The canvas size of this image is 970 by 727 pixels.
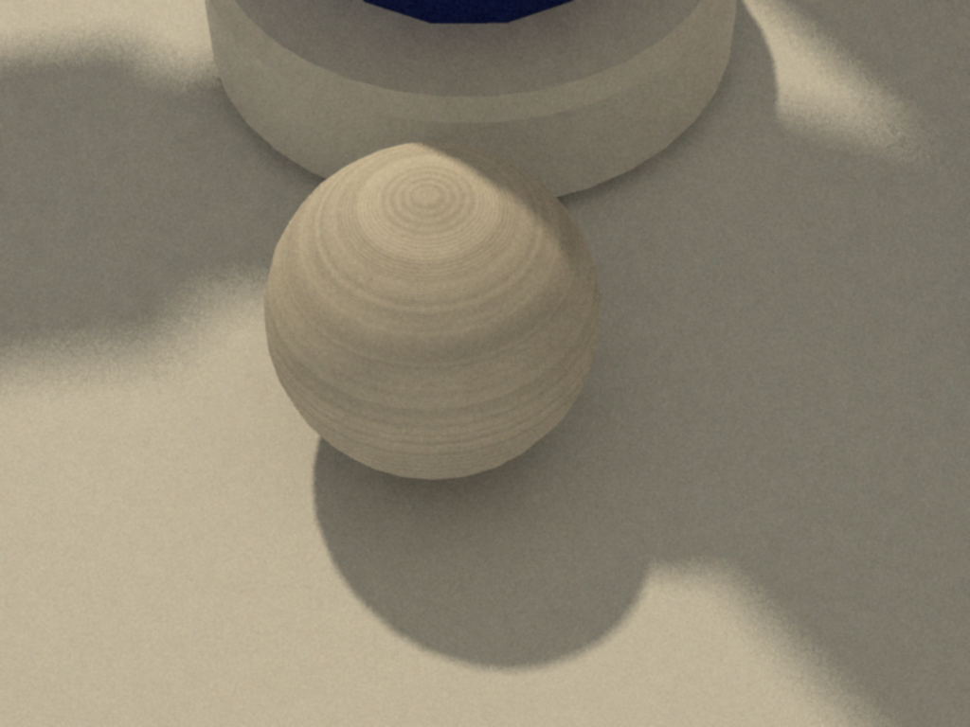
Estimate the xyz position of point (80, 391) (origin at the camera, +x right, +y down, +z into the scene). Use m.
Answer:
(-0.087, 0.006, 0.423)

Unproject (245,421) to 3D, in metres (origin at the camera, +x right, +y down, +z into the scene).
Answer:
(-0.051, 0.012, 0.418)

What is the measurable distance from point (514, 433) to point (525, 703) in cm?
5.2

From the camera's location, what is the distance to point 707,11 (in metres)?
0.45

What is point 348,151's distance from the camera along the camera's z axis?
444 mm

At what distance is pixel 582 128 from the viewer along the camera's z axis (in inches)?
17.21

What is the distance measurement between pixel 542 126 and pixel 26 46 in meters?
0.14

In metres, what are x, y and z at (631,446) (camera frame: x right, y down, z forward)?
(0.031, 0.017, 0.413)

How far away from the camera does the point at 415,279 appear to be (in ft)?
1.18

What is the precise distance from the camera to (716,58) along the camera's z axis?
0.46 metres

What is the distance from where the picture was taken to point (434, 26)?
442mm

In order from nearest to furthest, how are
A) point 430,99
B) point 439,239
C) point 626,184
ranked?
point 439,239, point 430,99, point 626,184

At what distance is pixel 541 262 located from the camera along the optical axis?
36.8 cm

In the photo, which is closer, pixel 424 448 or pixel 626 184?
pixel 424 448

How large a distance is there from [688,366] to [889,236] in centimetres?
6.1

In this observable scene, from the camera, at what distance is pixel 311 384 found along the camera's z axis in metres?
0.37

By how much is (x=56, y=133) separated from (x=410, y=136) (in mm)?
94

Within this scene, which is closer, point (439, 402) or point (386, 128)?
point (439, 402)

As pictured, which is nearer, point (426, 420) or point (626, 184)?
point (426, 420)

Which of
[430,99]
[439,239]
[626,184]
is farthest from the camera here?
[626,184]

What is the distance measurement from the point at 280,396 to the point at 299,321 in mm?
55

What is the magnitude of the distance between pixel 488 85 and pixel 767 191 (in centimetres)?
7.3

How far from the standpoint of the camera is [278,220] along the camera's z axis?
17.86 inches
